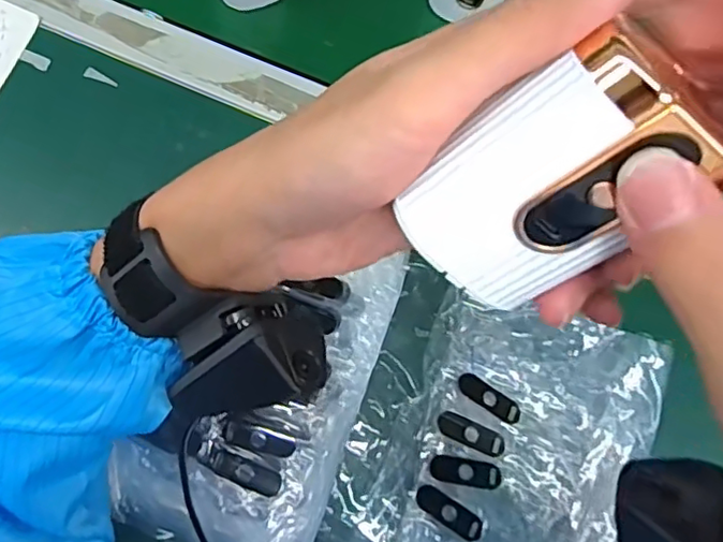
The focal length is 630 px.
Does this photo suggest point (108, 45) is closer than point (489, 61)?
No

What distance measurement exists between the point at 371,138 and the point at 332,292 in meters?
0.223

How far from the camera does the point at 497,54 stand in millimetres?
162

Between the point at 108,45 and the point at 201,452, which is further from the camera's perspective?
the point at 108,45

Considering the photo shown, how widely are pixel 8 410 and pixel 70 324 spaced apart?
0.042 meters

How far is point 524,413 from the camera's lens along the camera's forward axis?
0.426 metres

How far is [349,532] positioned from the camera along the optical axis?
0.392 metres

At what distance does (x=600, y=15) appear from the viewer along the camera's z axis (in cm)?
15.5

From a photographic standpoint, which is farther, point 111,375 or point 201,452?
point 201,452

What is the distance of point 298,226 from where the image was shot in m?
0.207

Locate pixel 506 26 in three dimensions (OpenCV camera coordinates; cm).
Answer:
(3.5, -6.1, 15.9)

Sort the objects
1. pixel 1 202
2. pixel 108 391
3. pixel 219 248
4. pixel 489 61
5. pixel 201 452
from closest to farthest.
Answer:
1. pixel 489 61
2. pixel 219 248
3. pixel 108 391
4. pixel 201 452
5. pixel 1 202

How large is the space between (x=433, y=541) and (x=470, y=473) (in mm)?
44

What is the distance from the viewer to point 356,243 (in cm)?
23.2

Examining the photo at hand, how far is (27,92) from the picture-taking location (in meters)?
0.408

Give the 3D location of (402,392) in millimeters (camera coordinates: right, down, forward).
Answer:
(21, 71, 412)

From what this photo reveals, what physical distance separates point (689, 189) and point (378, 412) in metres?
0.278

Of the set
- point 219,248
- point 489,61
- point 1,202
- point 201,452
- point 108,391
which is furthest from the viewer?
point 1,202

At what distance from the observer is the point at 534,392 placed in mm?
431

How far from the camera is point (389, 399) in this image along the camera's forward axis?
1.339 feet

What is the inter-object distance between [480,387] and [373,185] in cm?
26.4

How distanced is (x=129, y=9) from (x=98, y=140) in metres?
0.106

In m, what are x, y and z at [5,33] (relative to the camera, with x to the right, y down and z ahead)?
(-0.261, -0.174, 0.411)
